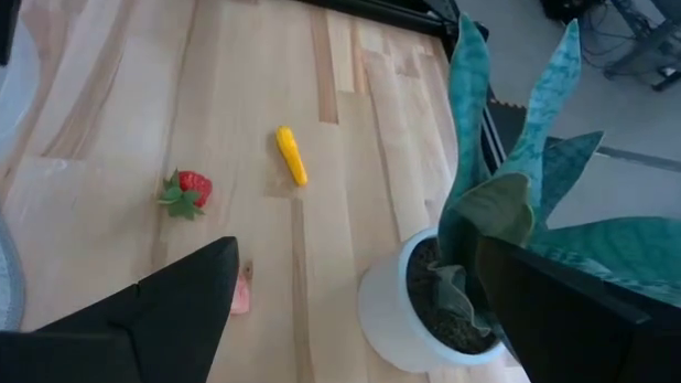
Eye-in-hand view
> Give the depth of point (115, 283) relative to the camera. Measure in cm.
24.7cm
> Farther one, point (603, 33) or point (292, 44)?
Point (603, 33)
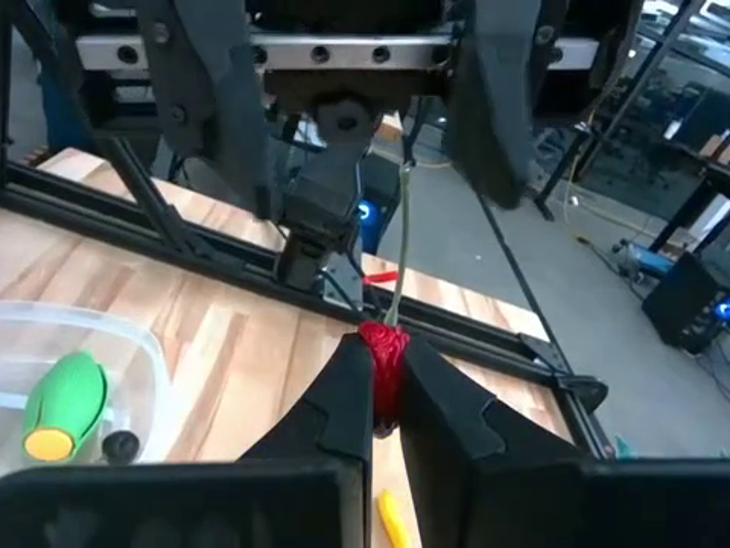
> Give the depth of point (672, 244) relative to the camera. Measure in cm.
420.1cm
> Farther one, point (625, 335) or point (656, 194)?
Point (656, 194)
